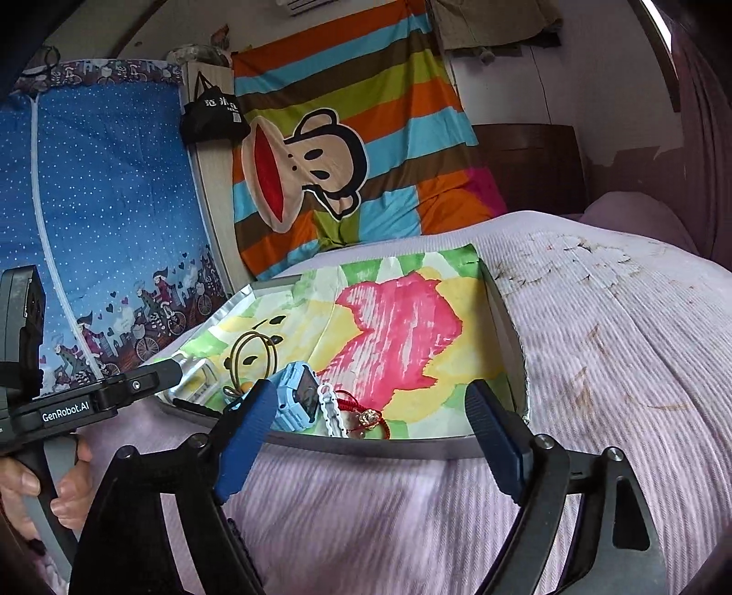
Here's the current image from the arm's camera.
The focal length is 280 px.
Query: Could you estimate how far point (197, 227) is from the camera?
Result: 105.1cm.
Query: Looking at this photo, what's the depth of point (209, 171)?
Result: 112.3cm.
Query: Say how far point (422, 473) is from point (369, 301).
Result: 22.4cm.
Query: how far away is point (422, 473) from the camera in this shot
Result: 14.7cm.
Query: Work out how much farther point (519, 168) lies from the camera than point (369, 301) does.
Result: 87.4cm.
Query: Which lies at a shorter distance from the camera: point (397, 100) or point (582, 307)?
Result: Point (582, 307).
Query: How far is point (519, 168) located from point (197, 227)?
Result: 163.0cm.
